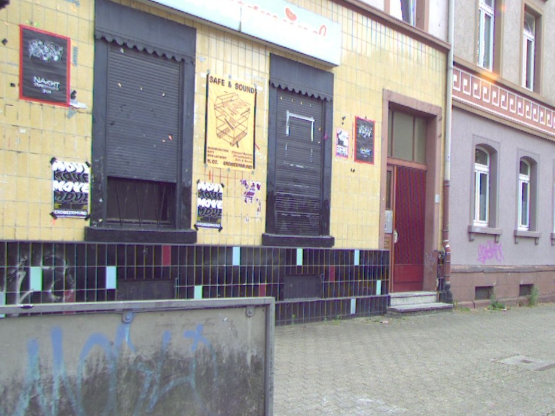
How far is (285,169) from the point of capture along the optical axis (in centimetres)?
891

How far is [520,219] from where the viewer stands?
14.2m

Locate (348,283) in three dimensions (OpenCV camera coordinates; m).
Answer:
(1.17, 1.19, 9.70)

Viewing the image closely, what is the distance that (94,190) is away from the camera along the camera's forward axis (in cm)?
682

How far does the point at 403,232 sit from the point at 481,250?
8.68 ft

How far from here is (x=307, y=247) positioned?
9.05 meters

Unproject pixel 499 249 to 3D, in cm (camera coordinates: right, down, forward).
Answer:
(504, 91, 1350)

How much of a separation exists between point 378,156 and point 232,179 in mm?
3346

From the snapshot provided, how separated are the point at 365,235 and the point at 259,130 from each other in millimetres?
2835

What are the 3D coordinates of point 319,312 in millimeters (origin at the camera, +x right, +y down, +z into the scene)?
(660, 1571, 9160)

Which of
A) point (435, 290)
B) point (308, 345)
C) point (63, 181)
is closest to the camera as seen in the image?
point (63, 181)

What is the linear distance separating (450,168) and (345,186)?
10.2 feet

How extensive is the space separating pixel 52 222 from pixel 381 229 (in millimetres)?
5923

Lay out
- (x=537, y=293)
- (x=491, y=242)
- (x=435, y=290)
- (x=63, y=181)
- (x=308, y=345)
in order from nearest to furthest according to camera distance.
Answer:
(x=63, y=181) → (x=308, y=345) → (x=435, y=290) → (x=491, y=242) → (x=537, y=293)

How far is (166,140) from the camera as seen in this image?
755 centimetres

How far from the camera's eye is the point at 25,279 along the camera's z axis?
20.1ft

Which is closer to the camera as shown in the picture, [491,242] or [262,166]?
[262,166]

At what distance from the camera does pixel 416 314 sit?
34.0 feet

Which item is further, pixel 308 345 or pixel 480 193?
pixel 480 193

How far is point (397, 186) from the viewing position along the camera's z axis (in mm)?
11208

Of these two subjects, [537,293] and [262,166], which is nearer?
[262,166]

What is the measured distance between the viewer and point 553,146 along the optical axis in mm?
15672

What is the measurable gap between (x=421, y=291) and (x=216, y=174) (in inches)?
200
